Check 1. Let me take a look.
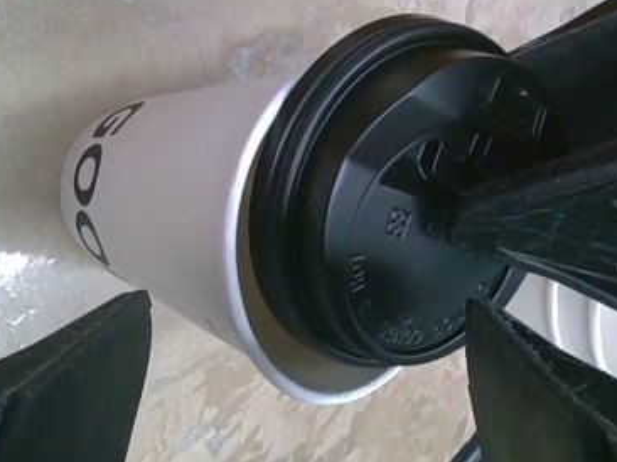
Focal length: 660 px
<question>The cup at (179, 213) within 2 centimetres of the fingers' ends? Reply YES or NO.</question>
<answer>NO</answer>
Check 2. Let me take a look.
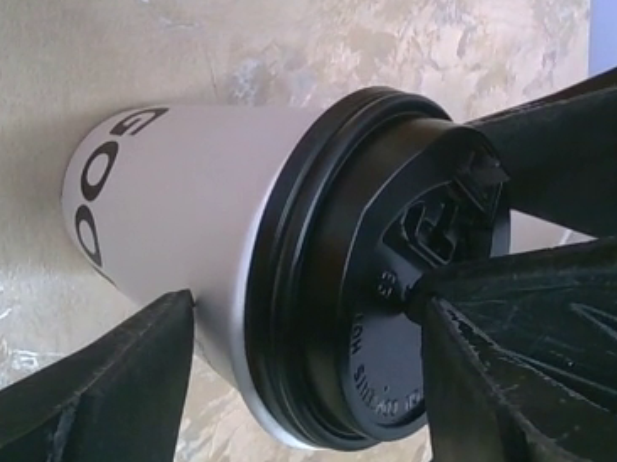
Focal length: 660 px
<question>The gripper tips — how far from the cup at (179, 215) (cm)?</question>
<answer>~3.8 centimetres</answer>
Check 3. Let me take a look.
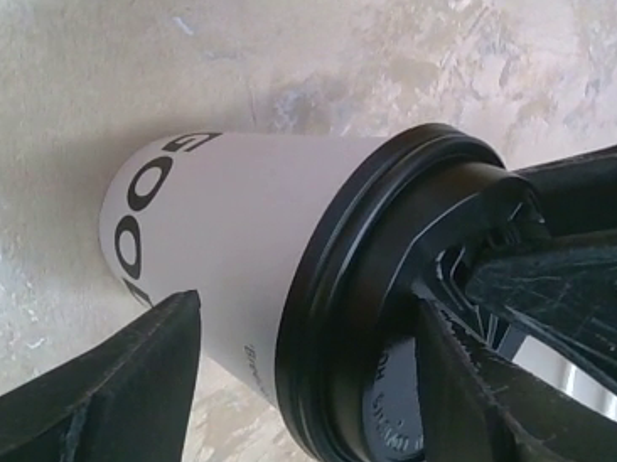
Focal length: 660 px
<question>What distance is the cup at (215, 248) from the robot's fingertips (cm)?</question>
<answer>~3.0 centimetres</answer>
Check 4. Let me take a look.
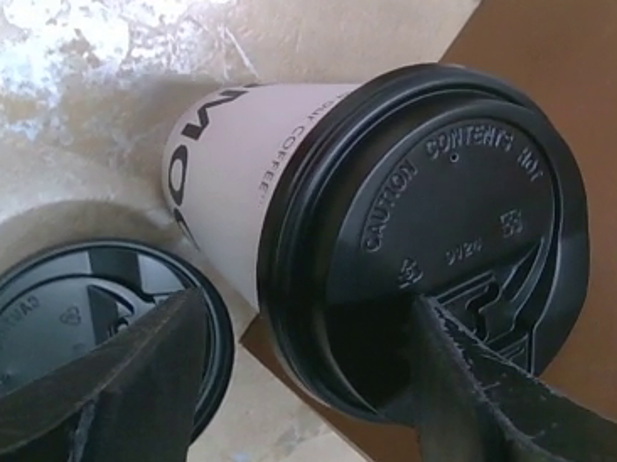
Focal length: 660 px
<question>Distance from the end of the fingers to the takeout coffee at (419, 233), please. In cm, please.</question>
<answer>~3.1 centimetres</answer>
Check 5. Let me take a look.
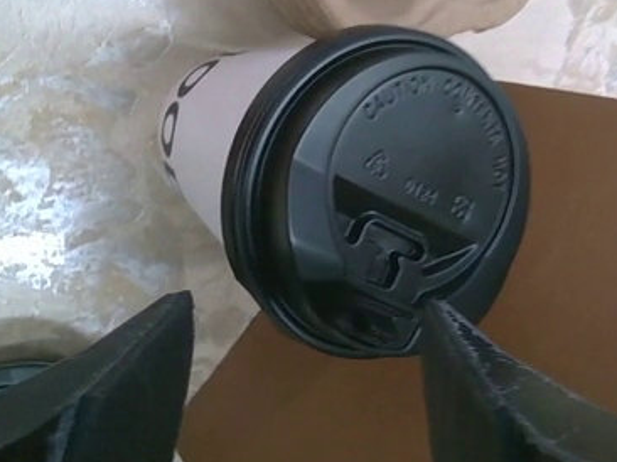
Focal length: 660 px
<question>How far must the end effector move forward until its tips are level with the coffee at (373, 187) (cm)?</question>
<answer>~2.3 centimetres</answer>
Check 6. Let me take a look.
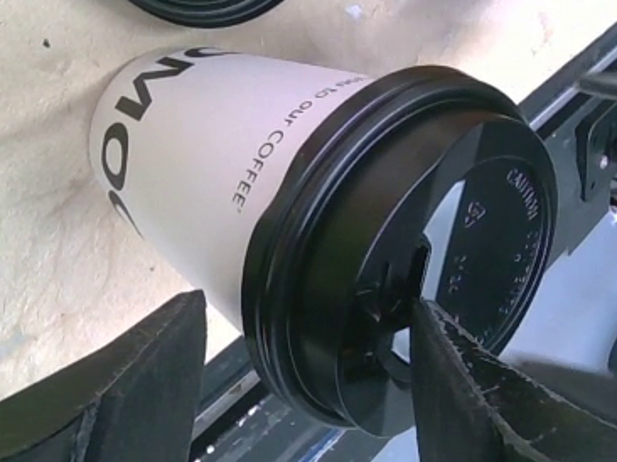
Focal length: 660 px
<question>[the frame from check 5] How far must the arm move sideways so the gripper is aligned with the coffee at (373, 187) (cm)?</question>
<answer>1.6 centimetres right</answer>
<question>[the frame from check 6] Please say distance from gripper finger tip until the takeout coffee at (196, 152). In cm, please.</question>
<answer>~4.5 centimetres</answer>
